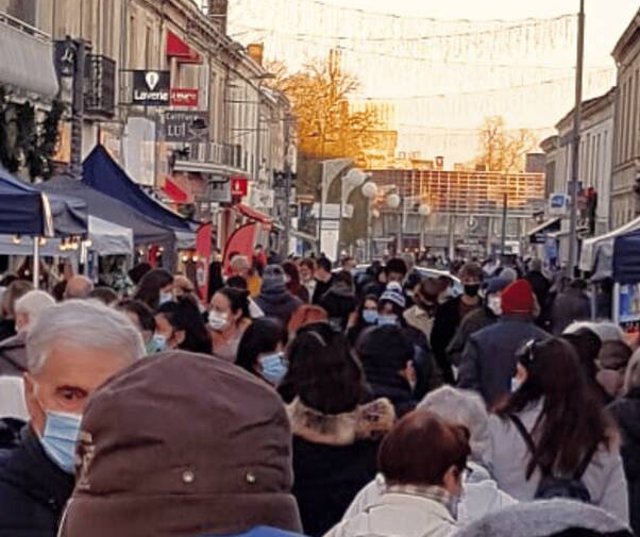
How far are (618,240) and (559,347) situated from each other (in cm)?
517

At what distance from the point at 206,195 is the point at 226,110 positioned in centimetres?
1247

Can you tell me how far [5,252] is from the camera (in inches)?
644

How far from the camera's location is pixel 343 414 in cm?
676

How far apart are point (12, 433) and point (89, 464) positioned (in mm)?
1812

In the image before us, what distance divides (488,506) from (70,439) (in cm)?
173

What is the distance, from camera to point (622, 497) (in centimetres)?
675

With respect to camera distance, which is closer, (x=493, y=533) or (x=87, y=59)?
(x=493, y=533)

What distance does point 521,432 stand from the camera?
700 centimetres

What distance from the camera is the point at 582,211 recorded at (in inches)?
1952

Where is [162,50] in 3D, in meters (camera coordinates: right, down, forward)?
(-4.35, -6.00, 48.56)

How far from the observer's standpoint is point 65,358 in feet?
14.0

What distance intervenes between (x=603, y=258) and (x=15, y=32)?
1344 cm

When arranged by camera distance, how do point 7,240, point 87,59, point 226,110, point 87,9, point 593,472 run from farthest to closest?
point 226,110 → point 87,9 → point 87,59 → point 7,240 → point 593,472

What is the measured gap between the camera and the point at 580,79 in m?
35.1

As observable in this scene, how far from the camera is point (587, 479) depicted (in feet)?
22.2

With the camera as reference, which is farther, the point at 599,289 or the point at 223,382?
the point at 599,289

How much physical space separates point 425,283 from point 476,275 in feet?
4.00

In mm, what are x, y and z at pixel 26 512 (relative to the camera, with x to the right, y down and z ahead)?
(-653, 541, 3908)

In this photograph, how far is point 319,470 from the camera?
653 cm

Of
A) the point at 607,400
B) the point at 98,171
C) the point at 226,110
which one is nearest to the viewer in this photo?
the point at 607,400

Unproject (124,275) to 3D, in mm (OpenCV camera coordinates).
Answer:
(-2669, 102, 24109)

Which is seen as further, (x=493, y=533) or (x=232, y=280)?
(x=232, y=280)
